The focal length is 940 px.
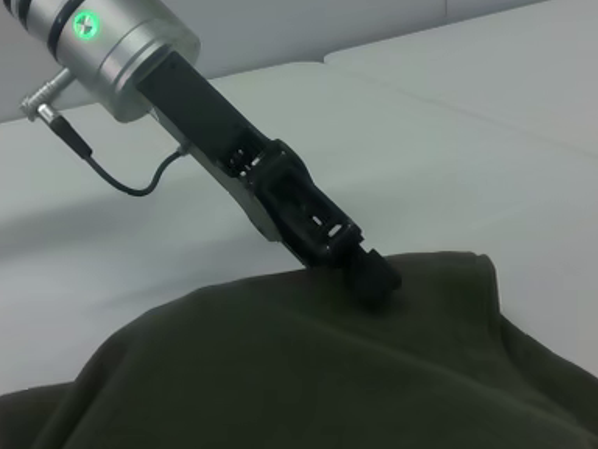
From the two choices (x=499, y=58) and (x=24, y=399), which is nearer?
(x=24, y=399)

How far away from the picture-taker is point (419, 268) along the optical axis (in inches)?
18.52

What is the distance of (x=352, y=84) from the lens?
2.994ft

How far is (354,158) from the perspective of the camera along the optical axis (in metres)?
0.726

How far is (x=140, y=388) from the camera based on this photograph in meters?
0.378

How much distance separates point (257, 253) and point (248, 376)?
209 millimetres

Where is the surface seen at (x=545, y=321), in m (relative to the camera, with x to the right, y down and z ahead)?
(0.124, 0.048, 0.490)

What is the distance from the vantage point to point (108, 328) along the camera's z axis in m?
0.514

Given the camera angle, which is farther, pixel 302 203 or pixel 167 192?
pixel 167 192

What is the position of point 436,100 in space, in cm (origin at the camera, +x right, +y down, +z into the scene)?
(12.2, -11.0, 84.3)

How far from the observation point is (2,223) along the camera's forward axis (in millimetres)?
661

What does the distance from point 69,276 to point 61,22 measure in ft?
0.551

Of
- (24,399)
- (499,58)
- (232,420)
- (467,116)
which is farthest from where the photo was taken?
(499,58)

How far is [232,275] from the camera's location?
0.561 m

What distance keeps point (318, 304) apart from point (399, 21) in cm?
71.0

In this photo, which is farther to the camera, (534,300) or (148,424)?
(534,300)

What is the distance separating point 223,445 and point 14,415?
0.412ft

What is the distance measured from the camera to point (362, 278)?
1.454ft

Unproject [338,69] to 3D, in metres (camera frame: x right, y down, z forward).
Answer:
(0.041, -0.160, 0.971)

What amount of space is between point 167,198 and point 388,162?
168mm

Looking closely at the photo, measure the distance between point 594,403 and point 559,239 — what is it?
0.551 ft

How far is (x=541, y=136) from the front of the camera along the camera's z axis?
0.737 metres

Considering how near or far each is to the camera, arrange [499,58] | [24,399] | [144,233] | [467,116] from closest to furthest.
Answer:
[24,399], [144,233], [467,116], [499,58]
